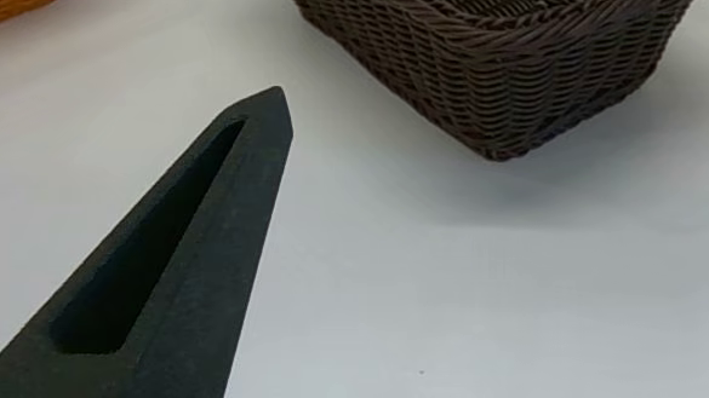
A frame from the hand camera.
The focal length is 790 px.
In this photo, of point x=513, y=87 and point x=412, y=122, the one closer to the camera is point x=513, y=87.
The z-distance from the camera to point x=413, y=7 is 14.6 inches.
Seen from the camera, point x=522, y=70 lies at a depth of 14.1 inches.
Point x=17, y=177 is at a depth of 18.4 inches.
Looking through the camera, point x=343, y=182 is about 16.7 inches away.
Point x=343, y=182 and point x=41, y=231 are 5.9 inches apart.
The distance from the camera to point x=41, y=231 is 17.0 inches.
